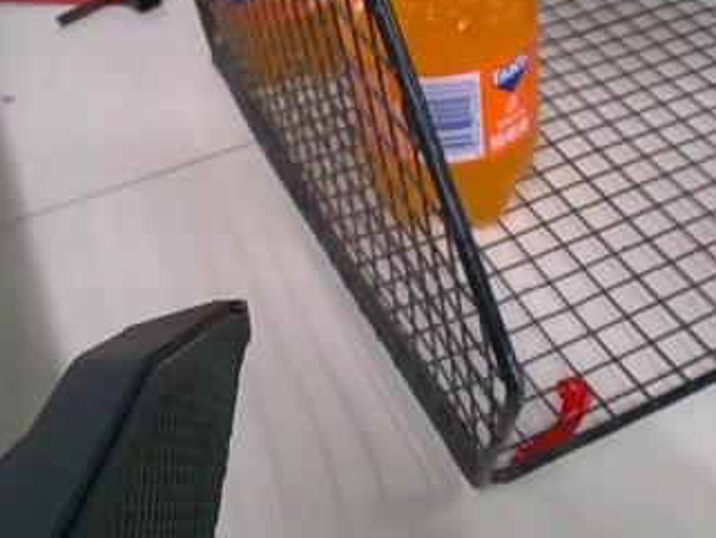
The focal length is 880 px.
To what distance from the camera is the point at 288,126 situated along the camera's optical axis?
0.306m

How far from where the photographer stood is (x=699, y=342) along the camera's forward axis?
0.822 feet

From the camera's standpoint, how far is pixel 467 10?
0.793 ft

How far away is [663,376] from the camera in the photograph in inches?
9.58

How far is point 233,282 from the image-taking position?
30.0cm

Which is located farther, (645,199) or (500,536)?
(645,199)

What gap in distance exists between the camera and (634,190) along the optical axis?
0.303m

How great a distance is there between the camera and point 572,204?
11.95 inches

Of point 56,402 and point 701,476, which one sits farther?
point 701,476

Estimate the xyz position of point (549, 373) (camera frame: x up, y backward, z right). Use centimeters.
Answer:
(-3.0, -25.3, 5.6)

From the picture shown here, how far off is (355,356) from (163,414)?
190 millimetres

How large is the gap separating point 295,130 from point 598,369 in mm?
127

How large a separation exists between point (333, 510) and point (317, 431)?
0.084ft

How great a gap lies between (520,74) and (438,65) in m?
0.029

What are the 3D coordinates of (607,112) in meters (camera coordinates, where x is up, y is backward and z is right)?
(0.061, -0.336, 0.098)

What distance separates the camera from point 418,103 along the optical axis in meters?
0.157

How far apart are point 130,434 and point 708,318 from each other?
0.222 metres

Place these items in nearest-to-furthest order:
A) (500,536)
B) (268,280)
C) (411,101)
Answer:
(411,101), (500,536), (268,280)

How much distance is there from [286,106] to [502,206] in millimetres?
80

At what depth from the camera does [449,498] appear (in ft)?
0.754

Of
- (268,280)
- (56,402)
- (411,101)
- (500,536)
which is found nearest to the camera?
(56,402)

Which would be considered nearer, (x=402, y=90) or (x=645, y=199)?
(x=402, y=90)

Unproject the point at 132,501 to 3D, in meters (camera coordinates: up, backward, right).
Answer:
(-0.018, -0.072, -0.018)
